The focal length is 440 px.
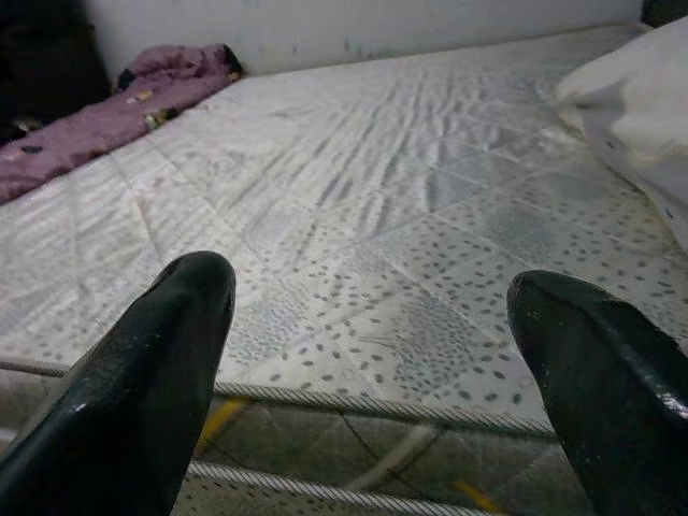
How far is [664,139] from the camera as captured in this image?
0.353m

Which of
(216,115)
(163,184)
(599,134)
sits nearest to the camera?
(599,134)

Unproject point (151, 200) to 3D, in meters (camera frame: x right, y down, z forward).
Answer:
(-0.314, -0.091, 0.712)

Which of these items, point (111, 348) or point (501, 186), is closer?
point (111, 348)

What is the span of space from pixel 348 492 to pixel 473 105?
0.746m

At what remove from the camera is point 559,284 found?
87mm

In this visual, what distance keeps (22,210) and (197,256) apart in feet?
2.963

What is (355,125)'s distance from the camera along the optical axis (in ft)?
2.820

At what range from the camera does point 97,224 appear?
671mm

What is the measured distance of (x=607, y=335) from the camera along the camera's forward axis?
0.222 feet

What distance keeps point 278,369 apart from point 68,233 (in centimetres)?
50.2

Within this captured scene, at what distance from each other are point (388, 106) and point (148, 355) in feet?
3.091

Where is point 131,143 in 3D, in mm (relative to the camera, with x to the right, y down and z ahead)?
(-519, -276, 1069)

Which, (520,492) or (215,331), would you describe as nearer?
(215,331)

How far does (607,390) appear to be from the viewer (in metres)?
0.067

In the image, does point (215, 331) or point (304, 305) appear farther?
point (304, 305)

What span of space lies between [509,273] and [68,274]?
52.0 centimetres

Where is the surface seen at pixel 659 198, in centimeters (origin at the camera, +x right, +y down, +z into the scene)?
(29.3, -5.4, 40.2)

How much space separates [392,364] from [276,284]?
163mm

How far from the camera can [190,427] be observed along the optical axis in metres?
0.078

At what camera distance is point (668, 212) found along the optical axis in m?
0.396

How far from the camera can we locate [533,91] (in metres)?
0.865

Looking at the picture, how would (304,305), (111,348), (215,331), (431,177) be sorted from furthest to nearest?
(431,177), (304,305), (215,331), (111,348)
